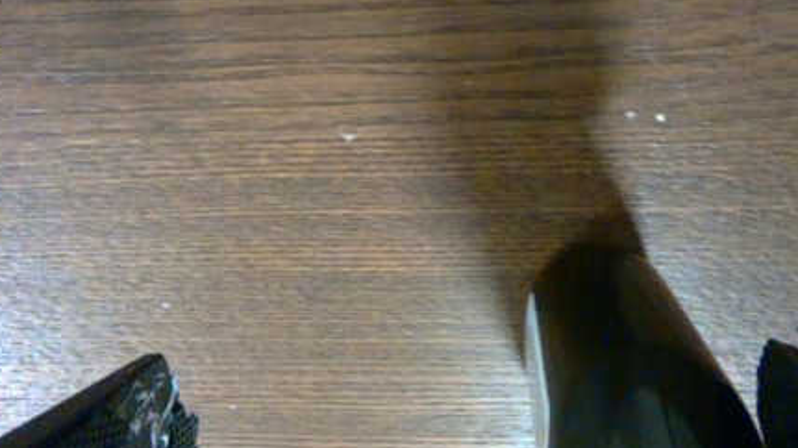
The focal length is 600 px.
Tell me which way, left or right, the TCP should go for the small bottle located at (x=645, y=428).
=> Right.
